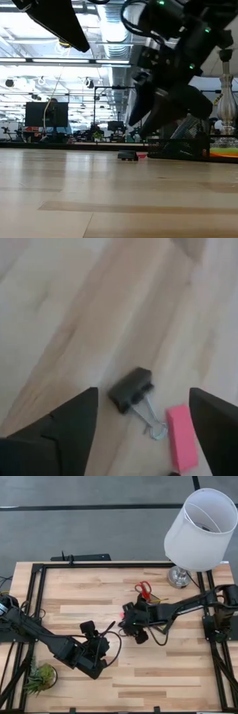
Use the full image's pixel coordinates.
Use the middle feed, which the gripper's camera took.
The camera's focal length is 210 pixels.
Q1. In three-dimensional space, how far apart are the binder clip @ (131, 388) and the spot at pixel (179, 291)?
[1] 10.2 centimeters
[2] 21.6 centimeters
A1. 1

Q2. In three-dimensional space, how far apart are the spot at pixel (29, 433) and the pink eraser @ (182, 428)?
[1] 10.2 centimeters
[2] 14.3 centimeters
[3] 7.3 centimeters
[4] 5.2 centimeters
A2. 2

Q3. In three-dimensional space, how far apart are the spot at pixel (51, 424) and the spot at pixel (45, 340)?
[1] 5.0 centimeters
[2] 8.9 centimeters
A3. 2

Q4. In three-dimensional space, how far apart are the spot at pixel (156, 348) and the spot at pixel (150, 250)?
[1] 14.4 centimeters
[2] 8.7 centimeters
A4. 2

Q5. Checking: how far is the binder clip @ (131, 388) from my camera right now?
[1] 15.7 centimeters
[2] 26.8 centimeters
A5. 1

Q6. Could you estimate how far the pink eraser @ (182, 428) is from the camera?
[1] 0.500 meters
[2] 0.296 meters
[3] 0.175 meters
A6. 3

